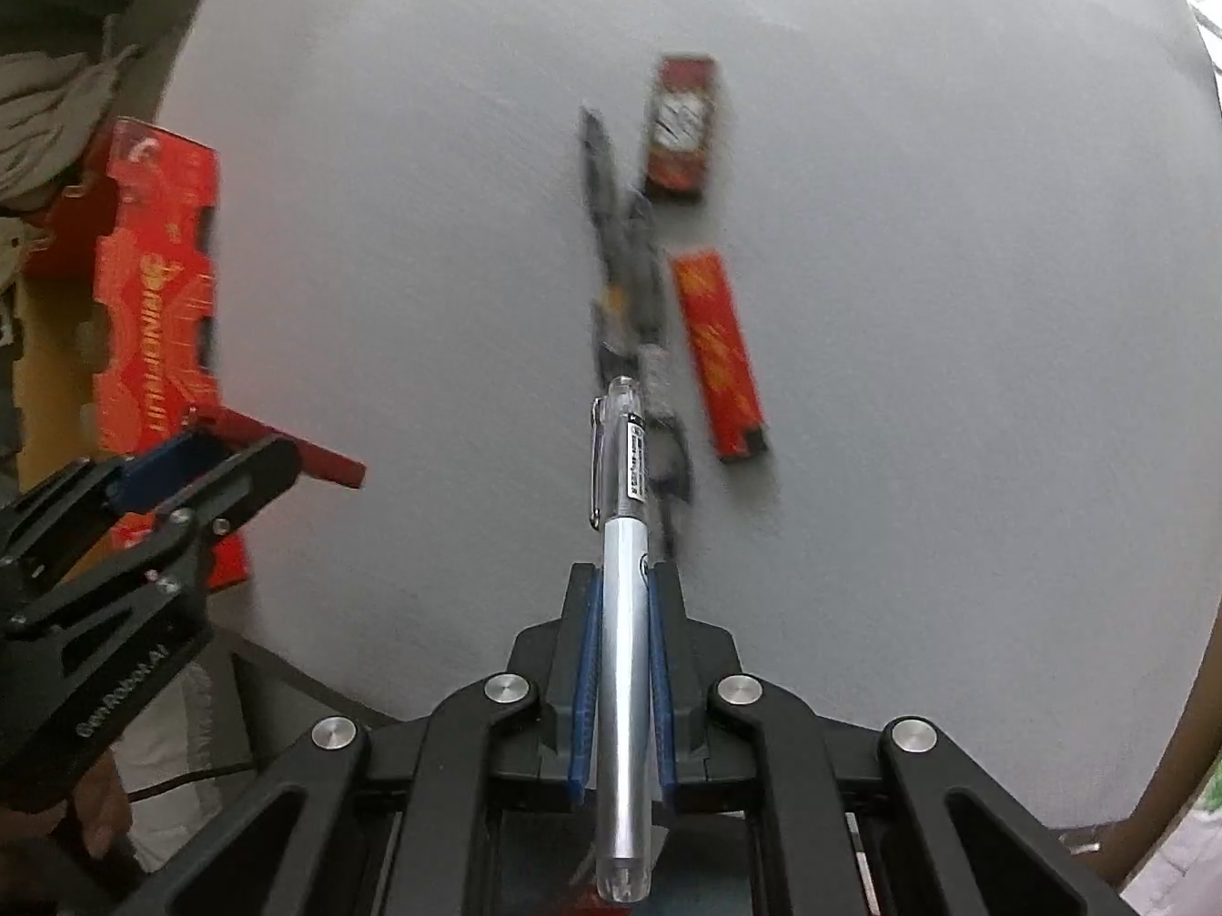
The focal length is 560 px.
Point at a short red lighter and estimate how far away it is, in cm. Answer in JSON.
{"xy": [686, 128], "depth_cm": 19.2}
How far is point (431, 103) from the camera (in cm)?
22.8
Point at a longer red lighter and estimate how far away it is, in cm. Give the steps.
Pixel: (722, 360)
Edges: (694, 251), (745, 459)
Span in the image = sqrt((745 - 694)^2 + (459 - 251)^2) = 214 px
Physical span ≈ 7.5 cm
Depth = focal length * physical span / span in the image = 560 * 7.5 / 214 = 19.6 cm
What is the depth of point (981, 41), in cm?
16.8
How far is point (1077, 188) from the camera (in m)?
0.16
